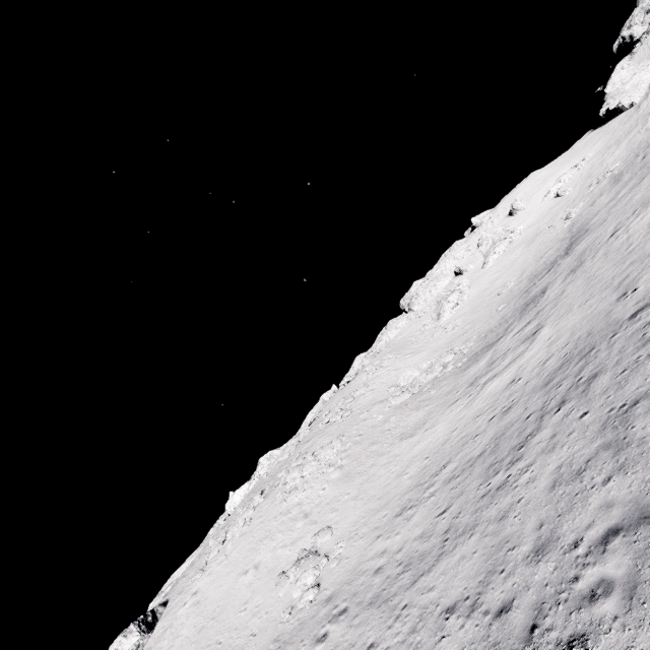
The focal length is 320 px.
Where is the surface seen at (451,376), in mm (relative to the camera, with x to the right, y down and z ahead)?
(11301, 4584, 29047)

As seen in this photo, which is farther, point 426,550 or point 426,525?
point 426,525

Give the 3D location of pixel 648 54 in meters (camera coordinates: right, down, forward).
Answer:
(60.03, -50.23, 60.31)

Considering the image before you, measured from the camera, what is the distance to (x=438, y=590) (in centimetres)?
1023

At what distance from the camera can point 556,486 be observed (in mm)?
9578

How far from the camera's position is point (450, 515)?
13.0 m

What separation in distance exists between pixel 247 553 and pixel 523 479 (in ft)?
78.5

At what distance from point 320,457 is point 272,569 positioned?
35.1 ft

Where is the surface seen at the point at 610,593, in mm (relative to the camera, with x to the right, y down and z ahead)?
(5440, 5111, 6184)

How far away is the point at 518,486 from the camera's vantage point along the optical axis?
36.1 ft

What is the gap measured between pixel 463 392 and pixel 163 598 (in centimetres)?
3709

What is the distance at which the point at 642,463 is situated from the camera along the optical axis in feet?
25.6

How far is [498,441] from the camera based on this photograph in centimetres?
1453

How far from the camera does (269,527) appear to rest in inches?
1064

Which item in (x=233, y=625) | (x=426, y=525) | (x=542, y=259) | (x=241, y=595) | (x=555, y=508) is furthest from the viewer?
(x=542, y=259)

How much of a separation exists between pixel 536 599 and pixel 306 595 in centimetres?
1282

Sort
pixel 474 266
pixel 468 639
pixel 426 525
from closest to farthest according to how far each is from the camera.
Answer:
1. pixel 468 639
2. pixel 426 525
3. pixel 474 266

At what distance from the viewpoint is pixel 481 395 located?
808 inches

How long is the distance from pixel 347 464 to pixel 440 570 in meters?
16.3

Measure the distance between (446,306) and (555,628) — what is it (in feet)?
159

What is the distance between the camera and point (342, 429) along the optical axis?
34.3 m

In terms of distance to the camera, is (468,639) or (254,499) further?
(254,499)

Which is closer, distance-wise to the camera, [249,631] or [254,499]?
[249,631]
